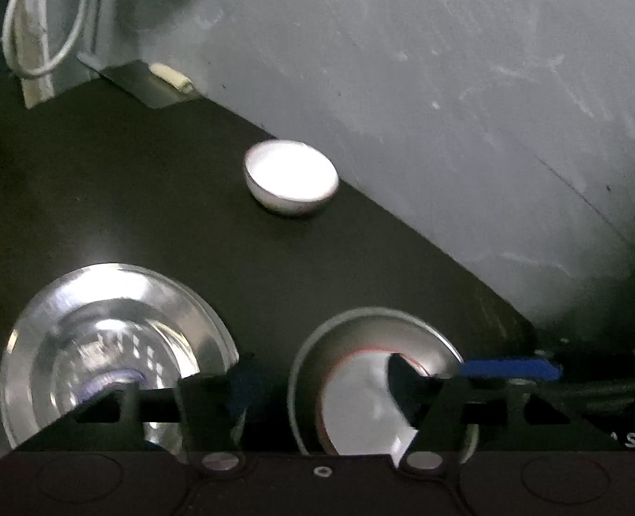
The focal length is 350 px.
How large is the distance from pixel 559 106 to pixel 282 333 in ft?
0.959

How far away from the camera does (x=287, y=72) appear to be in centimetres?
34.3

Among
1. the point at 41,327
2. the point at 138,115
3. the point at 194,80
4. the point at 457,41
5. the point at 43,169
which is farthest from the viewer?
the point at 194,80

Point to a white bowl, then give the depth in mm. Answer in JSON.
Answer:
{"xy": [291, 176], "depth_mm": 326}

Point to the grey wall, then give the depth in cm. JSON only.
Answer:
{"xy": [459, 120], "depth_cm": 27.7}

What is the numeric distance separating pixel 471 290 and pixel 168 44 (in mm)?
517

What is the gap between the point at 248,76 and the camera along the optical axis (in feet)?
1.223

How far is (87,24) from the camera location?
0.446m

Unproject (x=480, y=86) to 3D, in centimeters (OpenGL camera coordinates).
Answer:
(13.8, 14.9, -24.7)

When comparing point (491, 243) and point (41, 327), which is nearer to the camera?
point (41, 327)

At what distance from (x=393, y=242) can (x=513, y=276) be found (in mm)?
138

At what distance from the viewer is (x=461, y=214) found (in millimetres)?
330

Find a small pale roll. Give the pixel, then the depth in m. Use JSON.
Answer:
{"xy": [173, 78], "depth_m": 0.408}

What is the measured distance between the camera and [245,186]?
1.093ft

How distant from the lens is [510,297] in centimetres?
34.3

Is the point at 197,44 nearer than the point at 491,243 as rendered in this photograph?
No

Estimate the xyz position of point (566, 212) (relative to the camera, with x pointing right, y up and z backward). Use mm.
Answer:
(231, 45, -259)

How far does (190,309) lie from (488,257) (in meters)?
0.294

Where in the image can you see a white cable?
[6, 33]

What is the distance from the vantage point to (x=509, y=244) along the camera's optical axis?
1.031ft

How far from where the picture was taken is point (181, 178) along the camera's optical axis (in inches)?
12.49
